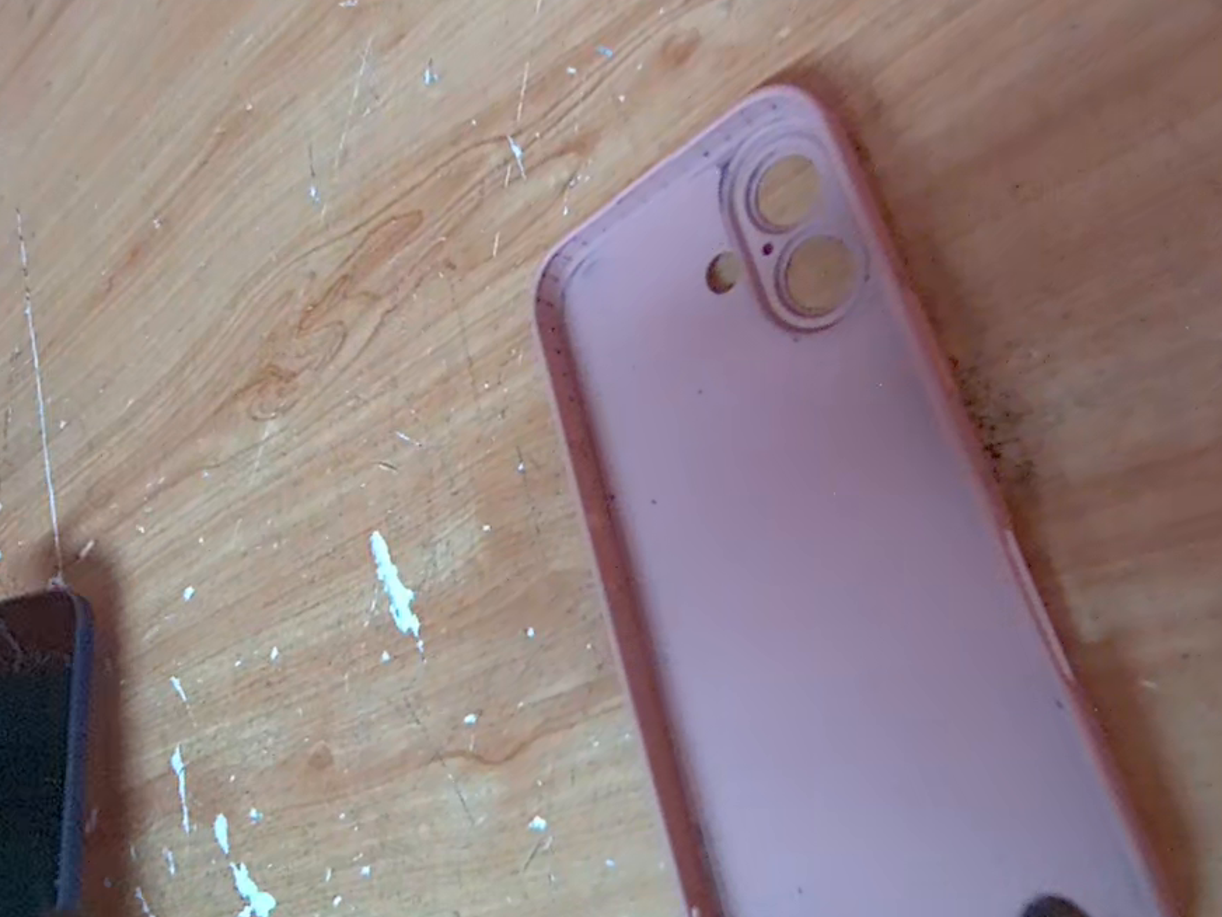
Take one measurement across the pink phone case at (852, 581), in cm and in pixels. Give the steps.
True size ≈ 7.5 cm
Endpoints: (626, 677), (1007, 517)
Size in pixels = √((1007 − 626)² + (677 − 517)²) = 413 px
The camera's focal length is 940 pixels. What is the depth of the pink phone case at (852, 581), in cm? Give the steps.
Distance from the camera = focal length × true size ÷ size in pixels = 940 × 7.5 ÷ 413 = 17.1 cm
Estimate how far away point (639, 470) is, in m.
0.19
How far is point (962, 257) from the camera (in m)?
0.16
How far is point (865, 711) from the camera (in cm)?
15.8
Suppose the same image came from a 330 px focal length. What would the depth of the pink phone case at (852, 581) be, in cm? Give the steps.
Distance from the camera = focal length × true size ÷ size in pixels = 330 × 7.5 ÷ 413 = 6.0 cm
